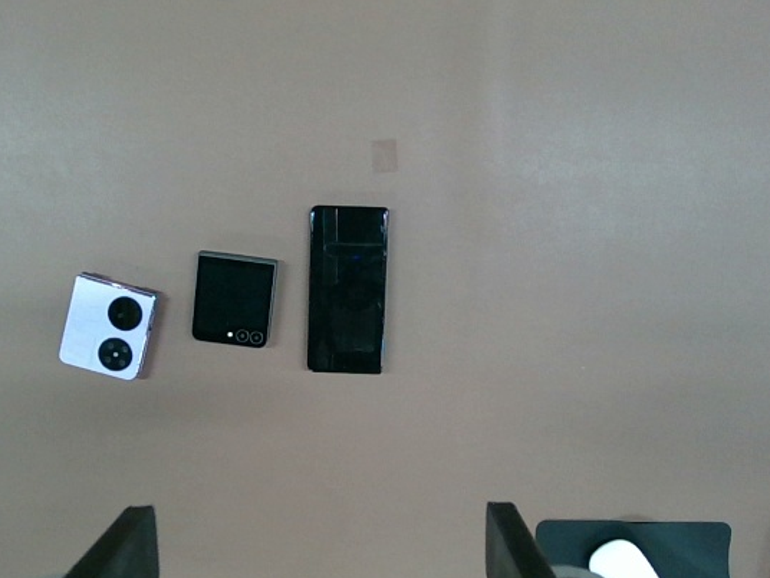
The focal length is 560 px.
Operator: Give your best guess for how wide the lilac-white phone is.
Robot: 0.08m
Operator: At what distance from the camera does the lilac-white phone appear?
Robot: 0.52m
